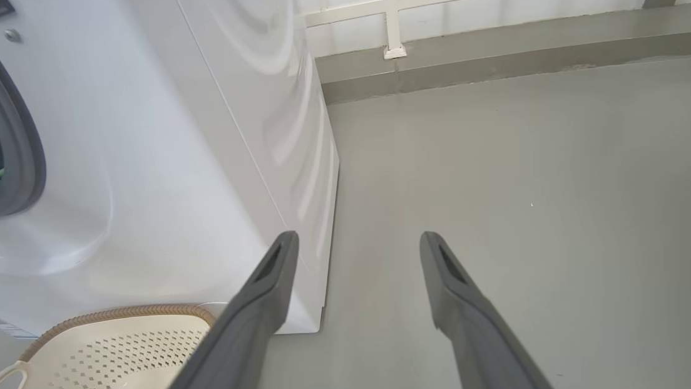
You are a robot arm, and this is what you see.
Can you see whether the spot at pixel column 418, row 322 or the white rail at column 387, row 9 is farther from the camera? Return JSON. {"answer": "white rail at column 387, row 9"}
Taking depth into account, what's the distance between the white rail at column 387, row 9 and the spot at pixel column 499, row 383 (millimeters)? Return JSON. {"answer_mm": 1161}
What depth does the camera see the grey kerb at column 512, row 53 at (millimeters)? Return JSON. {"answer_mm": 949}
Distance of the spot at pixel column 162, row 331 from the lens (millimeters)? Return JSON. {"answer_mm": 414}
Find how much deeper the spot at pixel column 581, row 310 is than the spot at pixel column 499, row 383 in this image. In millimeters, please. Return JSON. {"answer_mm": 363}
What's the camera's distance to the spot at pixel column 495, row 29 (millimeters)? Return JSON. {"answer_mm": 1137}
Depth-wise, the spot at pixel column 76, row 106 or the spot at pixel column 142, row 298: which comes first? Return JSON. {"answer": "spot at pixel column 76, row 106"}
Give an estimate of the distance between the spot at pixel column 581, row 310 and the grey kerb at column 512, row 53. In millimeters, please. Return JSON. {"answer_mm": 813}
